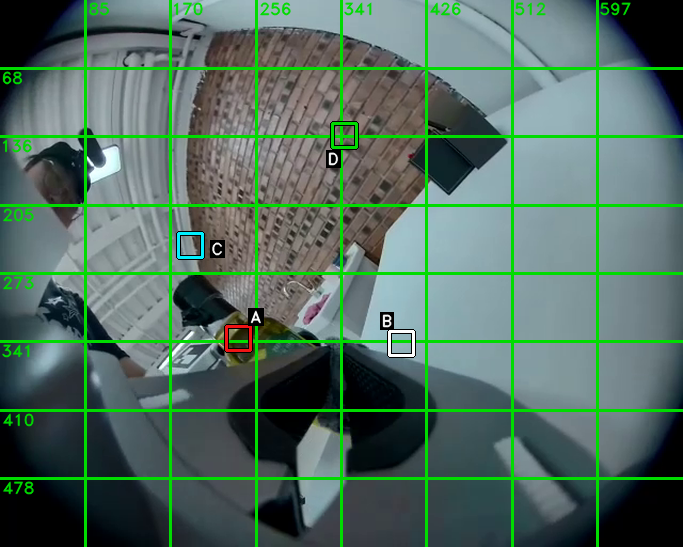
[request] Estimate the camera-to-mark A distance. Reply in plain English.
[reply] It's roughly 9.5 cm from the lens.
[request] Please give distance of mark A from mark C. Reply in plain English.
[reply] approx 241.1 cm
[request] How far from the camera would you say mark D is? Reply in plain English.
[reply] About 57.8 cm from the camera.
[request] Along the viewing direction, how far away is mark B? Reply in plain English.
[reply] It's roughly 17.9 cm from the lens.
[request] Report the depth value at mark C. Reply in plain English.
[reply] Depth: 162.9 cm.
